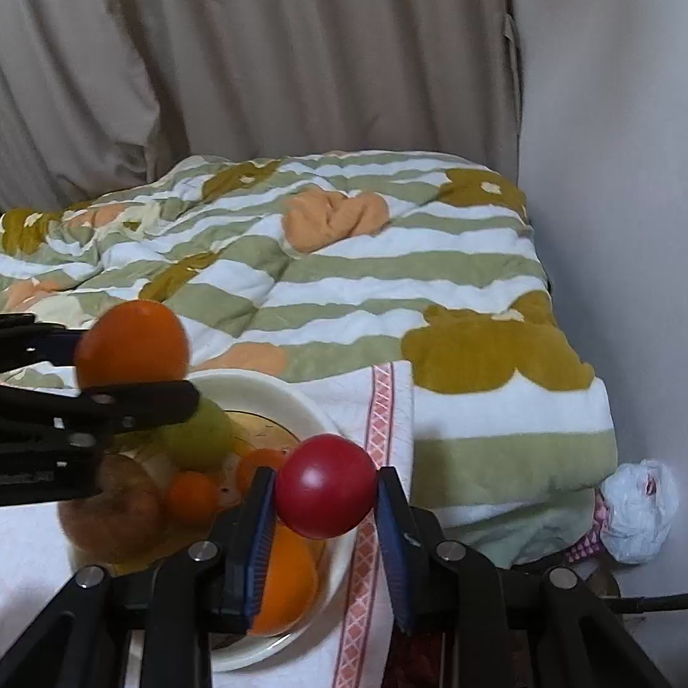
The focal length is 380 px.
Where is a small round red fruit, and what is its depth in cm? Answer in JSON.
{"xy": [326, 480], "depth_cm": 10.6}
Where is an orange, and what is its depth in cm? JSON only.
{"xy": [137, 344], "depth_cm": 14.2}
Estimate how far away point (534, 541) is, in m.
0.44
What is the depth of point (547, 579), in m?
0.06
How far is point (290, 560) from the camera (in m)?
0.16
